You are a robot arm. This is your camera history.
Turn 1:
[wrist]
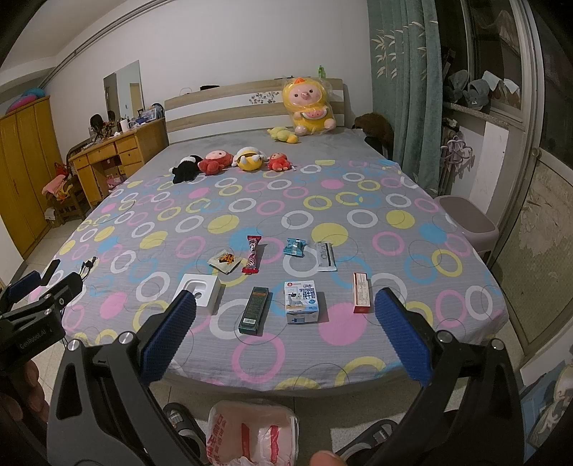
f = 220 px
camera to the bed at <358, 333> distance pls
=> Approximately 38.8 centimeters.
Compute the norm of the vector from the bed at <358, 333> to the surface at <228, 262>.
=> Looks like 36.8 centimeters.
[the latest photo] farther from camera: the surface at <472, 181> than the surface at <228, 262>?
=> yes
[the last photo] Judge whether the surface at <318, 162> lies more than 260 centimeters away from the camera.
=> no
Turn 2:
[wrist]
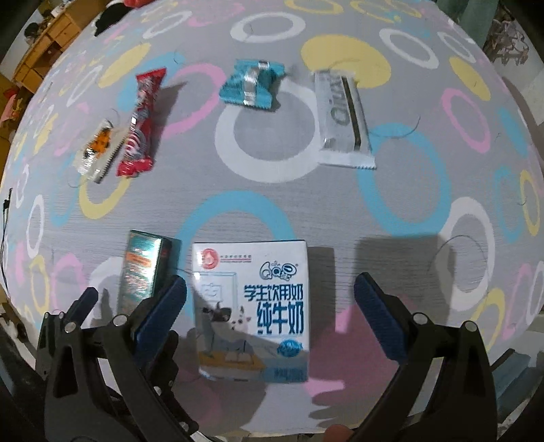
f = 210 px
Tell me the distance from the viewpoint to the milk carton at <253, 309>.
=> Somewhere near 10.1 centimeters.
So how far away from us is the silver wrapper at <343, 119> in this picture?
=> 15.1 centimeters, roughly.
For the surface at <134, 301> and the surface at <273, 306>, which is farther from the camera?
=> The surface at <134, 301>, it's more distant.
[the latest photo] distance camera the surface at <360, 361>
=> I'd estimate 12.4 centimeters.
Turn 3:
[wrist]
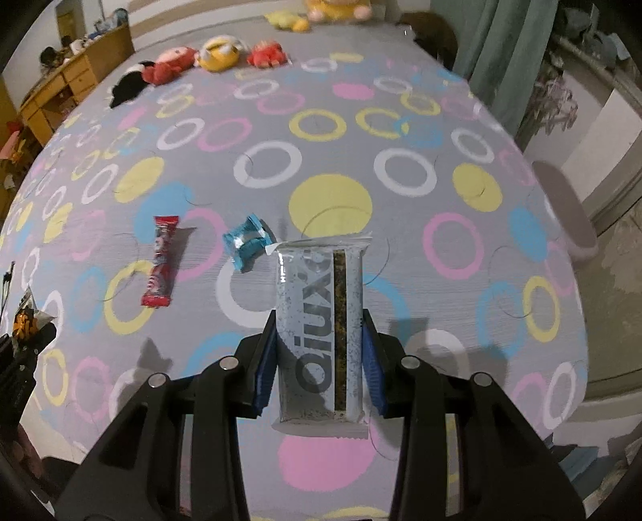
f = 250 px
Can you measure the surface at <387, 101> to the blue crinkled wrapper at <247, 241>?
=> roughly 45.0 centimeters
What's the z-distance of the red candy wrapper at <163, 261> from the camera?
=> It's roughly 26.2 centimeters from the lens.
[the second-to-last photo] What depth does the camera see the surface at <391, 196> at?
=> Around 14.8 centimeters.
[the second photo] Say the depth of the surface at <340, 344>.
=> I'd say 12.9 centimeters.
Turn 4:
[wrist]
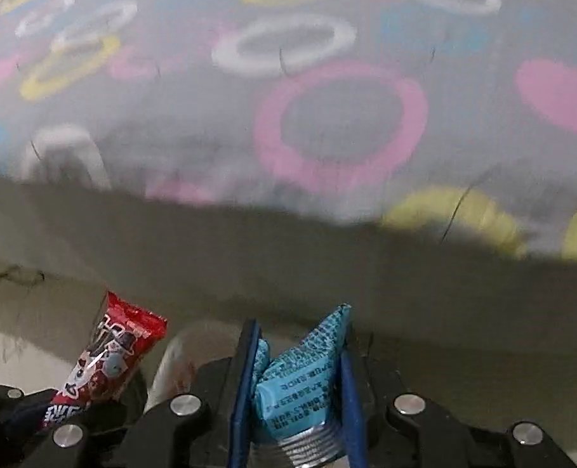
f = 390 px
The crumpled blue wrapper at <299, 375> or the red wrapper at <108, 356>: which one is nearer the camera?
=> The crumpled blue wrapper.
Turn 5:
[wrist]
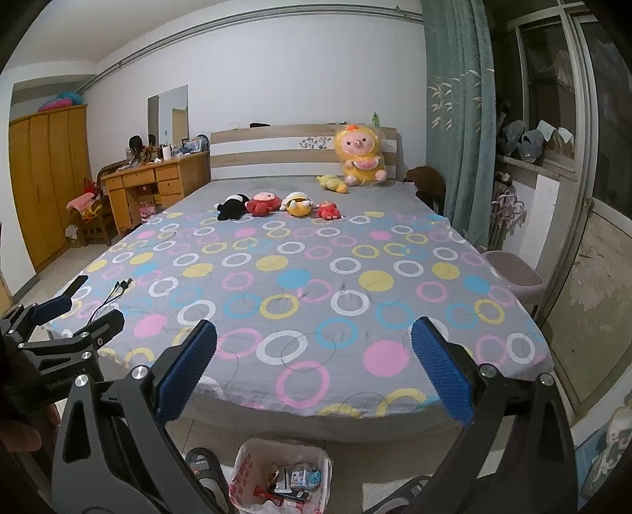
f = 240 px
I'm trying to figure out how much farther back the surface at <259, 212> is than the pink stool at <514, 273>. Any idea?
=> Around 48.9 centimeters deeper.
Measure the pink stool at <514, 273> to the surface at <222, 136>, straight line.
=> My estimate is 248.7 centimeters.
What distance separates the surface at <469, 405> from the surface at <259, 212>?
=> That's roughly 127.8 centimeters.
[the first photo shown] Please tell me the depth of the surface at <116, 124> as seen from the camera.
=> Around 177.1 centimeters.
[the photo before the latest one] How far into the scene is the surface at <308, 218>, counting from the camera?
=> That's 21.2 centimeters.
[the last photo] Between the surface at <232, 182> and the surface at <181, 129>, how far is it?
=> Looks like 93.9 centimeters.
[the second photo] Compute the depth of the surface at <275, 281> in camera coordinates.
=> About 10.4 centimeters.
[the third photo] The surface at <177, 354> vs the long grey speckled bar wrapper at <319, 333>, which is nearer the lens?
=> The long grey speckled bar wrapper at <319, 333> is closer.
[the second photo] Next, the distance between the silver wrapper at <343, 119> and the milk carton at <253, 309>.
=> Approximately 15.4 centimeters.
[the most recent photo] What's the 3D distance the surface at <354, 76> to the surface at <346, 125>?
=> My estimate is 53.9 centimeters.
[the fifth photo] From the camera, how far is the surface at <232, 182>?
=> Looks like 209.7 centimeters.
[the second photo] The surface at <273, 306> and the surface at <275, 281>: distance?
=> 1.3 centimeters or so.
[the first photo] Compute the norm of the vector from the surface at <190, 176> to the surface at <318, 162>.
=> About 71.1 centimeters, straight-line.
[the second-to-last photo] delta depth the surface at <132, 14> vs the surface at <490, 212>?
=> Roughly 17.5 centimeters.
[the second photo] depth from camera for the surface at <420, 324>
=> I'd estimate 5.9 centimeters.
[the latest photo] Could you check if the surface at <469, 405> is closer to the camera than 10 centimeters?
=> yes
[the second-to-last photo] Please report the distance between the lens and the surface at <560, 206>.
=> Close to 18.7 centimeters.
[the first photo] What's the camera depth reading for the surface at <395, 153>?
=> The surface at <395, 153> sits about 140.4 centimeters away.
